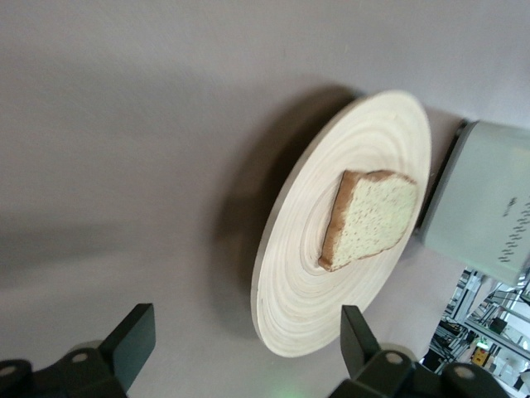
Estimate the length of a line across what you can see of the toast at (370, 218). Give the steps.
Actual span ≈ 11.0 cm
Edge pixels: (360, 259), (384, 170)
Span in pixels = sqrt((384 - 360)^2 + (259 - 170)^2) = 92 px
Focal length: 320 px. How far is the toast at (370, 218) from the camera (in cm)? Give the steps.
Distance from the camera = focal length * actual span / span in pixels = 320 * 11.0 / 92 = 38.3 cm
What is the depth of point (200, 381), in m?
0.319
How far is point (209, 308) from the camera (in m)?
0.288
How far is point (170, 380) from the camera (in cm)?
28.6
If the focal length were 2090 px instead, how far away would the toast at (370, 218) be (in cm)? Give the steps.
Distance from the camera = focal length * actual span / span in pixels = 2090 * 11.0 / 92 = 249.9 cm
